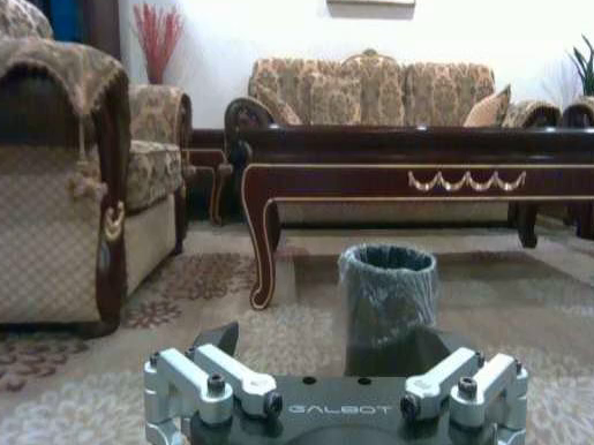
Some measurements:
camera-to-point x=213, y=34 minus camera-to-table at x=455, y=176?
Roughly 1.83m

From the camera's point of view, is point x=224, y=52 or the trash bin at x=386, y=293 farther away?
Point x=224, y=52

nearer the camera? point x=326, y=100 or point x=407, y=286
Point x=407, y=286

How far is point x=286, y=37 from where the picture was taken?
Roughly 3.20m

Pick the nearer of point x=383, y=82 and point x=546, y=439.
Point x=546, y=439

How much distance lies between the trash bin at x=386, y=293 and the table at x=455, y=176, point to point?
Roughly 0.68m

